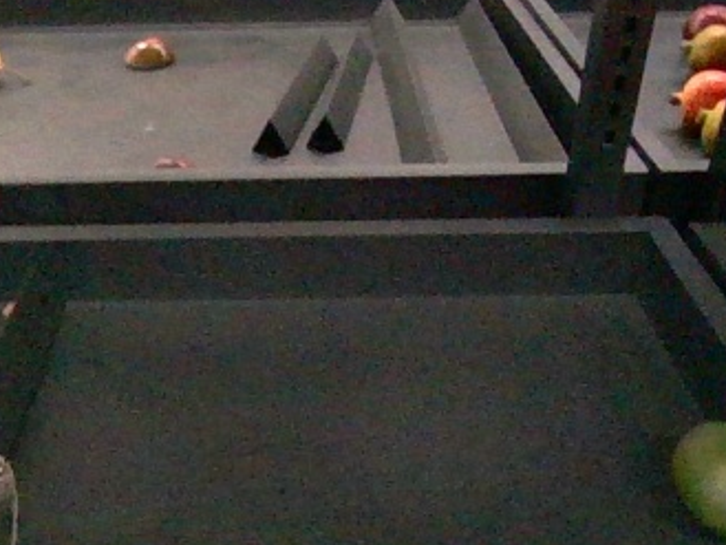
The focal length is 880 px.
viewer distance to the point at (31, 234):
81.7 cm.
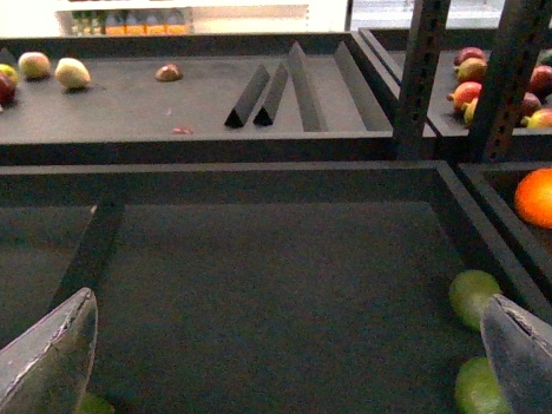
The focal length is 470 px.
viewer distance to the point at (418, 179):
84.0 cm.
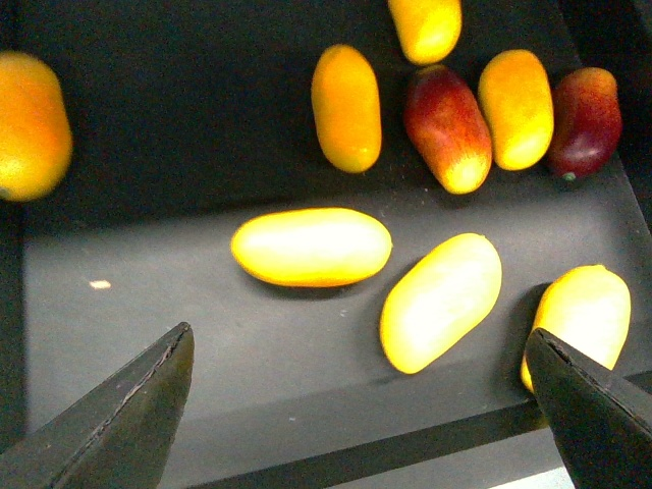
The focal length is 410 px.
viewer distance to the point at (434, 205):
36.6 cm.
